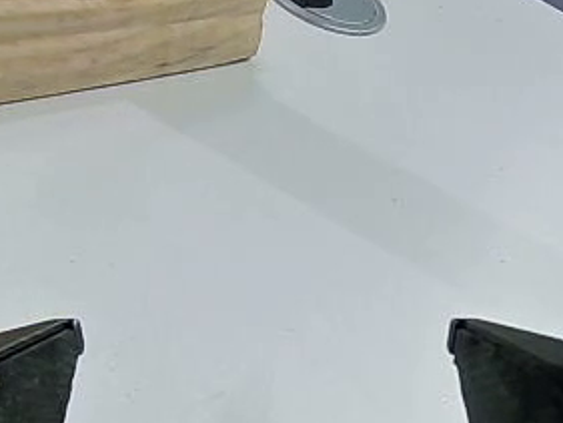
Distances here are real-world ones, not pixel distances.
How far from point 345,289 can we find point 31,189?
0.287 ft

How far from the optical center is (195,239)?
165mm

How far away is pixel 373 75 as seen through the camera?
0.844 ft

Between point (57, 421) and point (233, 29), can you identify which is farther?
point (233, 29)

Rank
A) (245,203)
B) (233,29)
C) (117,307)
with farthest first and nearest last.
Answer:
(233,29) → (245,203) → (117,307)

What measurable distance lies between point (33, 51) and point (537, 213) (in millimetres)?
174

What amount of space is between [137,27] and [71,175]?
0.180ft

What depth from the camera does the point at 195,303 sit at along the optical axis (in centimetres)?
14.9

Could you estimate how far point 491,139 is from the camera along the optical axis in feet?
0.822

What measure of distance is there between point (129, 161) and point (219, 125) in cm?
3.7

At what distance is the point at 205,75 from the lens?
22.2 cm

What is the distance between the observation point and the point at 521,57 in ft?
1.031

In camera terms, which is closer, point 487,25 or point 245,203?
point 245,203

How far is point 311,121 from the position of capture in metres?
0.222

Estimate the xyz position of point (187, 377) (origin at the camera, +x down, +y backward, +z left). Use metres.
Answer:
(0.038, -0.133, 0.021)

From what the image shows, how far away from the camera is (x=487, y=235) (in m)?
0.206

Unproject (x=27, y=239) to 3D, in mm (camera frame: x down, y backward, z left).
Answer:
(7, -147, 62)

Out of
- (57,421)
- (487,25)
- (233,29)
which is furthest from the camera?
(487,25)

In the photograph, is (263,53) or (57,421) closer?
(57,421)

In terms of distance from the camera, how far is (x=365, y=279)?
0.174m

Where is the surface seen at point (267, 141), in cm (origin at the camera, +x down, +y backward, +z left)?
(-2.2, -20.6, 0.5)

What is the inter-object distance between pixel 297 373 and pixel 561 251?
118mm

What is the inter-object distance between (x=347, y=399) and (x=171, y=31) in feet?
0.428
